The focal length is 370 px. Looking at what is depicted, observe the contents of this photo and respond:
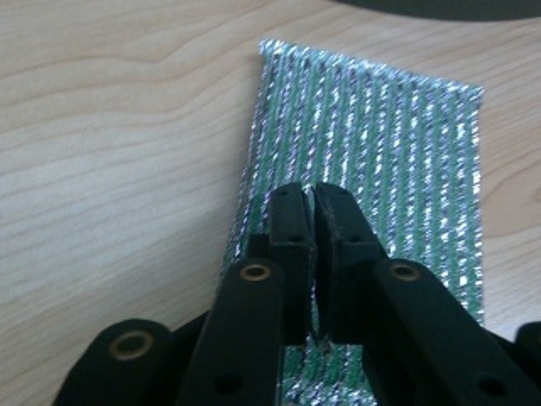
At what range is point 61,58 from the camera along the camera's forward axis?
14.8cm

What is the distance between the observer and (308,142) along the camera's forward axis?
0.432 ft

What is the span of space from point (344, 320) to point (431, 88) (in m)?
0.119

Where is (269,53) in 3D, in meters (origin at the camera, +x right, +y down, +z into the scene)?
(0.000, -0.063, 0.154)

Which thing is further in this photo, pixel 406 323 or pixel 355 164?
pixel 355 164

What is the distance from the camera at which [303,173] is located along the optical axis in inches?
4.95

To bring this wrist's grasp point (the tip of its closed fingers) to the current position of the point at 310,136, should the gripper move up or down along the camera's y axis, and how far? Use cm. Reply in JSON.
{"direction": "up", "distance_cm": 3.2}

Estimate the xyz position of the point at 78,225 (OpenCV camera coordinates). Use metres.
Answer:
(-0.066, 0.008, 0.126)

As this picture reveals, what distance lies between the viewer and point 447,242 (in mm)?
134

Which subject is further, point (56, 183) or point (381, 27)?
point (381, 27)

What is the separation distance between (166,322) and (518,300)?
12.6cm

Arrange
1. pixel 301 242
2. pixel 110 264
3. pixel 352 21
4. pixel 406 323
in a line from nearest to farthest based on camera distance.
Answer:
pixel 406 323 < pixel 301 242 < pixel 110 264 < pixel 352 21

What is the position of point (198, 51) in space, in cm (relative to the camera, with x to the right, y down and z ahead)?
(-3.1, -6.5, 15.7)

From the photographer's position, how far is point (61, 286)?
0.119 metres

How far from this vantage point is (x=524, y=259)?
0.140 meters

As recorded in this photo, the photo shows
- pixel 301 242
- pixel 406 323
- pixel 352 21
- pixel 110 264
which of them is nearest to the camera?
pixel 406 323

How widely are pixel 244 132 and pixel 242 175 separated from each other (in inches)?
0.75

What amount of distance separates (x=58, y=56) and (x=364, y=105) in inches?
4.94

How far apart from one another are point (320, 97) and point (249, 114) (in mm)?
29

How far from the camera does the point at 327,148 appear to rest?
0.132 meters

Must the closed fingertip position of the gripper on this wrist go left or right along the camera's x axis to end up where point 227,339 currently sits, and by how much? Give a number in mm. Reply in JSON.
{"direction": "left", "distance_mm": 17}

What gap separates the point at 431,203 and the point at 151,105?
0.379 feet

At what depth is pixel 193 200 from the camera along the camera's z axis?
134 millimetres

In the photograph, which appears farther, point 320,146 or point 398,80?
point 398,80

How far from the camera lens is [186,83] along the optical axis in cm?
15.1

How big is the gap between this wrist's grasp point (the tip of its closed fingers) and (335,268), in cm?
3.6

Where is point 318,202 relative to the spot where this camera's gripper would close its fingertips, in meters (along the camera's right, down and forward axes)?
(0.002, -0.008, -0.013)
